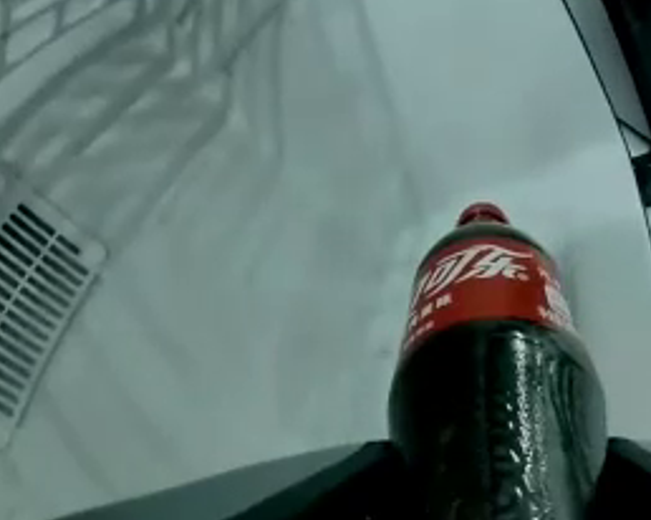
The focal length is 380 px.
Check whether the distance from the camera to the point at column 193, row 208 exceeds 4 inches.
Yes

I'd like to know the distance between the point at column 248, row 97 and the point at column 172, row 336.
6.0 inches

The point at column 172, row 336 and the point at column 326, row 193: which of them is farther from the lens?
The point at column 326, row 193

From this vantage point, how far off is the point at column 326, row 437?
9.7 inches

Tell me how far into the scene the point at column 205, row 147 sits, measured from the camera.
10.0 inches

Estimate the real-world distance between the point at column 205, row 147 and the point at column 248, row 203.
1.7 inches

